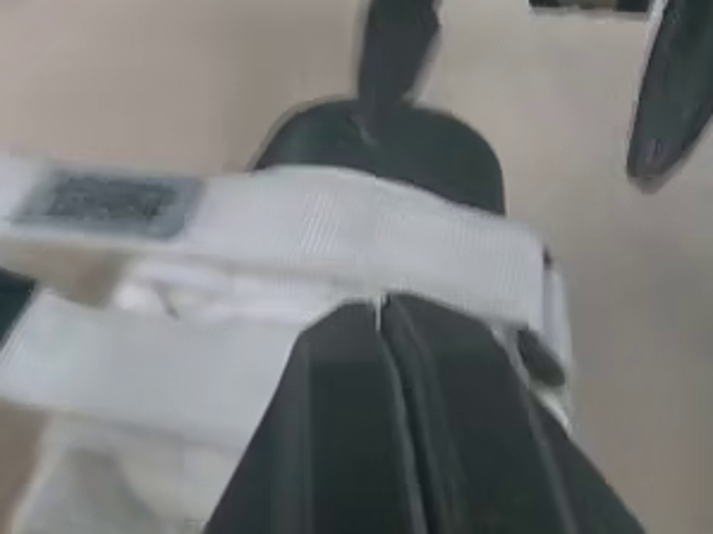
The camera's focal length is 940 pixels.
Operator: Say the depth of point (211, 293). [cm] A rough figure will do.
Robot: 19 centimetres.
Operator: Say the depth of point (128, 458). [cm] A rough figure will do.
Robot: 16 centimetres.
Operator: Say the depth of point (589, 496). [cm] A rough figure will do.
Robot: 7 centimetres.
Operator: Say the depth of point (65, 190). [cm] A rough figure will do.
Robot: 21 centimetres.
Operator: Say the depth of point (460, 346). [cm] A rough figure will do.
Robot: 8 centimetres.
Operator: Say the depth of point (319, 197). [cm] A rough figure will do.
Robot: 20 centimetres.
